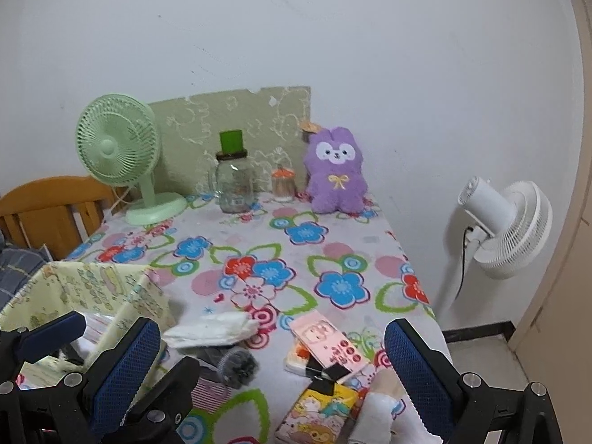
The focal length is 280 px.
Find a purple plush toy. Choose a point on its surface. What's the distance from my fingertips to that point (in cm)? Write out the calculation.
Where the fingertips would meet: at (273, 319), depth ≈ 12.9 cm
Purple plush toy: at (337, 185), depth ≈ 57.7 cm
Ahead = object depth − fingertip depth = 57.7 − 12.9 = 44.8 cm
Right of the fingertips ≈ 14.1 cm
Down from the fingertips ≈ -16.1 cm
Total distance = √(ahead² + right² + down²) = √(44.8² + 14.1² + (-16.1)²) = 49.6 cm
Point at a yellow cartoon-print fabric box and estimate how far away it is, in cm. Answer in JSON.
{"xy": [55, 282], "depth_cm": 30.9}
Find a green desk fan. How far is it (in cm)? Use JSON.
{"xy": [118, 138], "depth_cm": 47.5}
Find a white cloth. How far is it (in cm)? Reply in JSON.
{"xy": [227, 328], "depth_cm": 26.2}
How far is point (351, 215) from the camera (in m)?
0.593
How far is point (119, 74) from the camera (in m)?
0.596
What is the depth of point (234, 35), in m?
0.542
